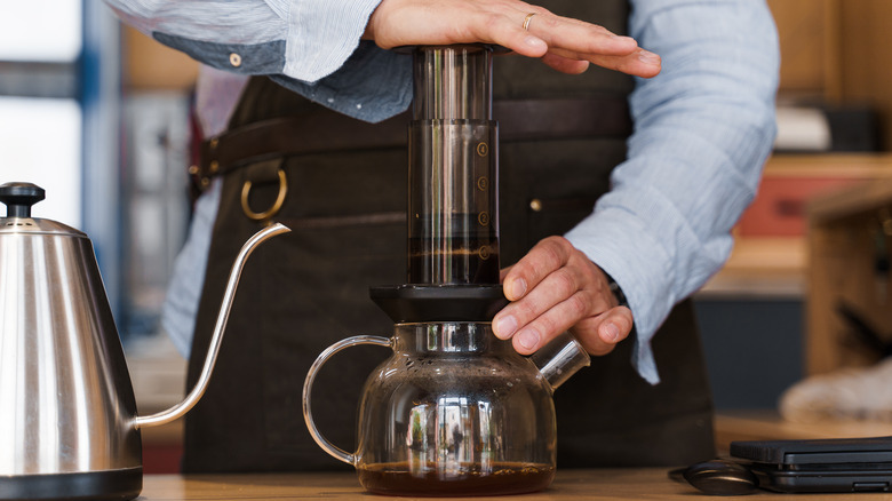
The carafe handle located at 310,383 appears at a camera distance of 4 feet.
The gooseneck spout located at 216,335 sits 4 feet from the camera.
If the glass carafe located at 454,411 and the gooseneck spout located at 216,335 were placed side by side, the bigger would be the glass carafe.
